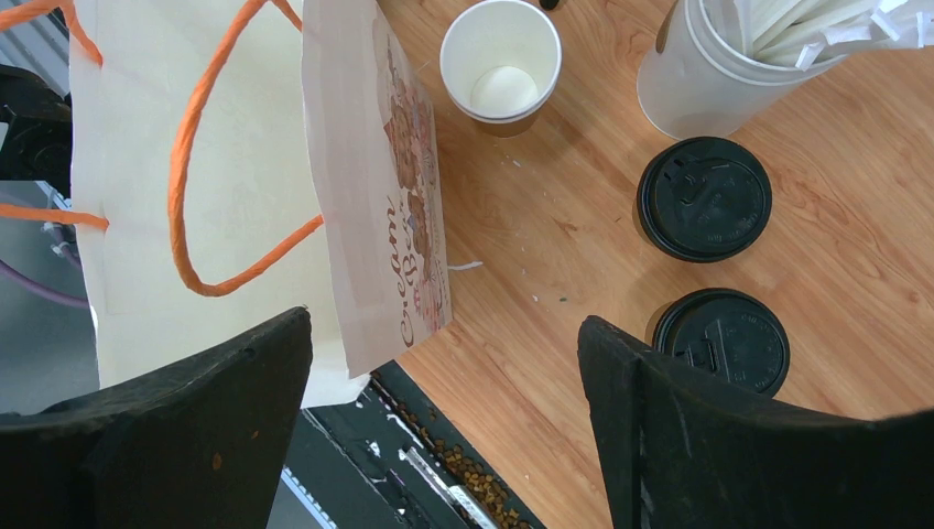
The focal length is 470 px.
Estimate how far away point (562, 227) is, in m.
0.436
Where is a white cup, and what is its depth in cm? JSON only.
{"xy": [500, 46], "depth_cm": 39.2}
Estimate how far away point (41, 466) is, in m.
0.055
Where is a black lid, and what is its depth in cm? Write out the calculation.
Location: (718, 331)
Opposite edges: (669, 309), (788, 359)
Apparent size = sqrt((788 - 669)**2 + (359 - 309)**2) = 129 px
True size ~ 8.3 cm
Distance from the camera = focal length * true size / apparent size = 470 * 8.3 / 129 = 30.2 cm
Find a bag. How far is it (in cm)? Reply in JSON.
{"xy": [365, 272], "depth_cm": 20.3}
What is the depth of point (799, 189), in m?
0.410
